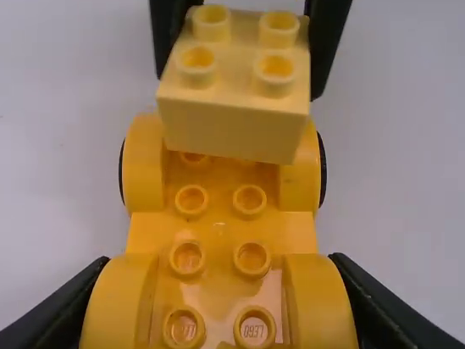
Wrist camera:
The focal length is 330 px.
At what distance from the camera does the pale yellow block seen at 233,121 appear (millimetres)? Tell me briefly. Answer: The pale yellow block seen at 233,121 appears at a camera distance of 73 mm.
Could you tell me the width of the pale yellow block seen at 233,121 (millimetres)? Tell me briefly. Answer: Width-wise, the pale yellow block seen at 233,121 comes in at 32 mm.
